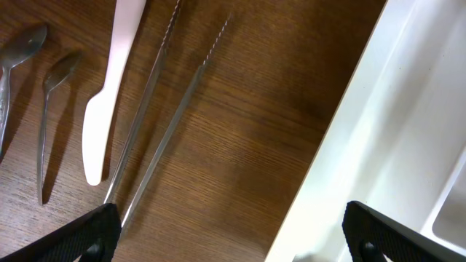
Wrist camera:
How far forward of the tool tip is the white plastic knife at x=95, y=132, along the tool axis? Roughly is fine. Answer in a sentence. Depth-wise, along the approach, the white plastic knife at x=95, y=132 lies in front of the fingers by 0.11m.
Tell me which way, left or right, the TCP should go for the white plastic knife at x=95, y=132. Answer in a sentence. To grasp the white plastic knife at x=95, y=132, the jaws have to slide left.
